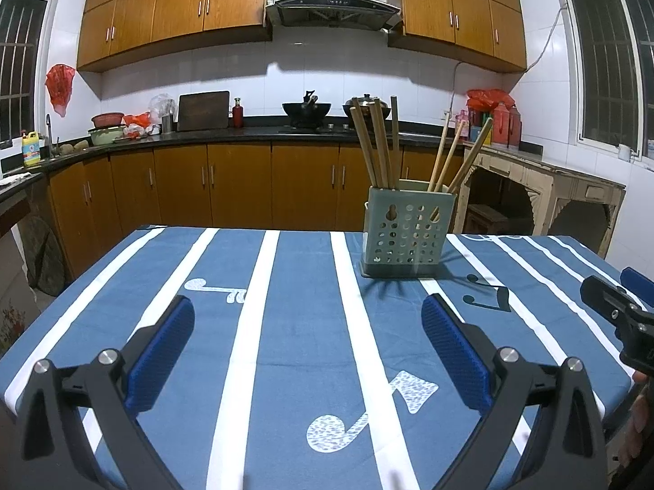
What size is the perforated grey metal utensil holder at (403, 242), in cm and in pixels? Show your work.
True span ≈ 16.0 cm
Opposite edges: (402, 278), (413, 180)
Span in pixels = √((413 − 402)² + (278 − 180)²) = 99 px
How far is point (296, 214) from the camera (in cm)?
168.2
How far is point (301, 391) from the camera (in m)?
0.23
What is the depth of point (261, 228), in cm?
171.3
